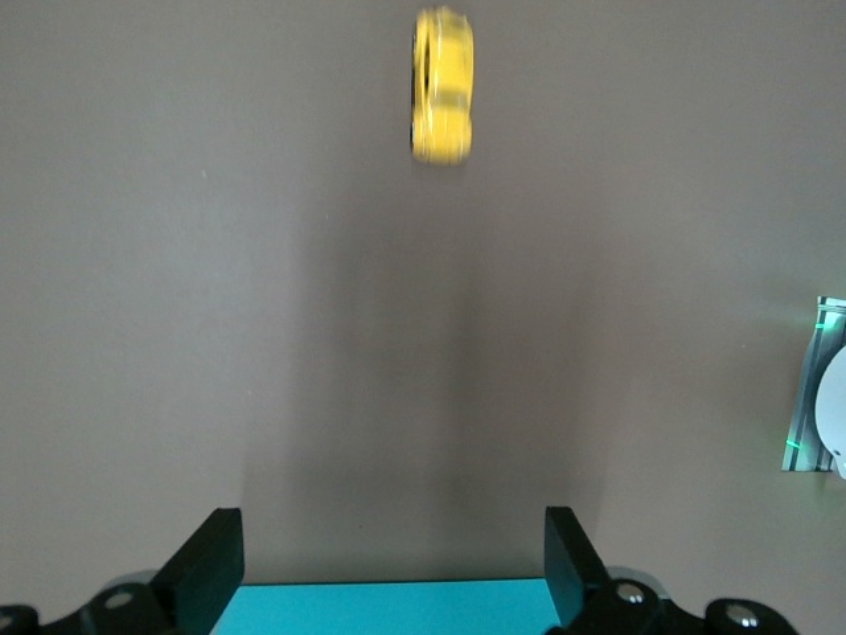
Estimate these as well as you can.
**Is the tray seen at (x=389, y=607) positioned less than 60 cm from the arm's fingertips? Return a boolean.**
true

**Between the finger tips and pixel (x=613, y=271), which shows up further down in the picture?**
the finger tips

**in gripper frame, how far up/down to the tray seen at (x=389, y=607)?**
down: 19.3 cm

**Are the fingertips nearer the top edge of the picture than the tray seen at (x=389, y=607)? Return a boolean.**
true

